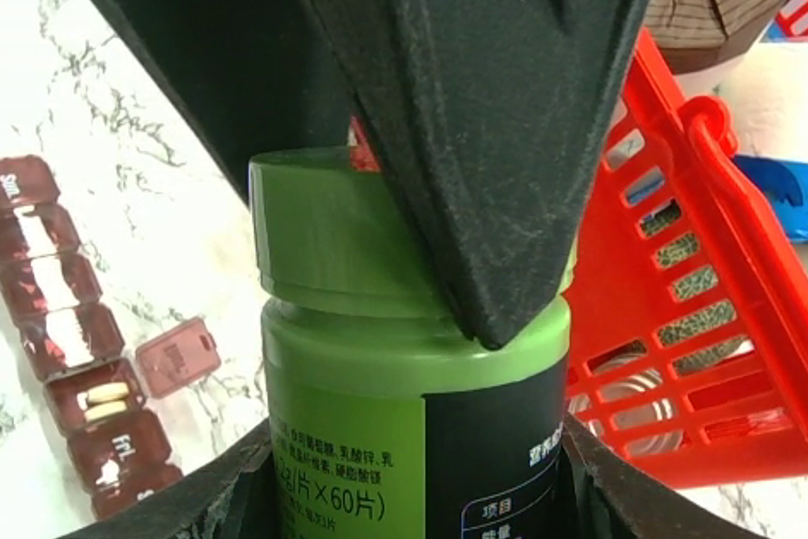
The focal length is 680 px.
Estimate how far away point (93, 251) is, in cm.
35.7
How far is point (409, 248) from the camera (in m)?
0.082
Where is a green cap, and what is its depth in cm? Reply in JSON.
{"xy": [337, 248], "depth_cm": 8.3}
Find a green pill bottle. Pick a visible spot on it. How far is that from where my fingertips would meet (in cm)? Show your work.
Where the fingertips would meet: at (423, 422), depth: about 14.9 cm
Green pill bottle: at (417, 436), depth: about 8.9 cm
Forward = object depth - fingertip depth = 8.9 - 14.9 = -6.0 cm
Right of the fingertips: about 0.2 cm
Down from the fingertips: about -0.6 cm
Total distance = sqrt(forward^2 + right^2 + down^2) = sqrt((-6.0)^2 + 0.2^2 + (-0.6)^2) = 6.0 cm
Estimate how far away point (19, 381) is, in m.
0.315
